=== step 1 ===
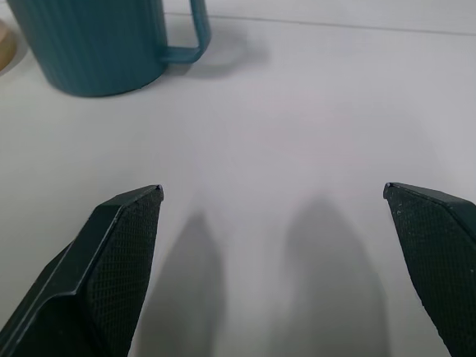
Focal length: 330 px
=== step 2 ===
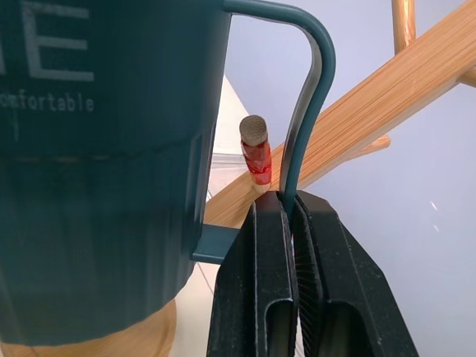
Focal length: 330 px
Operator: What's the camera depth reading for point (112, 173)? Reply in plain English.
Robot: Somewhere near 67 millimetres.
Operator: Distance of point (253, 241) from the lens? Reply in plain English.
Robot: It's roughly 70 millimetres from the lens.
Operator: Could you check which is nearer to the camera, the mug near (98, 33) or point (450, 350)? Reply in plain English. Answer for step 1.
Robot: Point (450, 350) is the nearer one.
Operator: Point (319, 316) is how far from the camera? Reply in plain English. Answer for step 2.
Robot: It's about 60 millimetres away.
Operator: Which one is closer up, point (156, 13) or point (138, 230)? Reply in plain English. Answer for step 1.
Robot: Closer: point (138, 230)
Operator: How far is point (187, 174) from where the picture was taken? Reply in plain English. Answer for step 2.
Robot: About 82 millimetres from the camera.
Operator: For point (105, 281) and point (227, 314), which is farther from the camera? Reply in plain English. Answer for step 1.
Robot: Point (227, 314) is the farther one.
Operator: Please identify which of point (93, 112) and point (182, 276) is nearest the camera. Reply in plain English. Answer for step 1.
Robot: Point (182, 276), it seems.
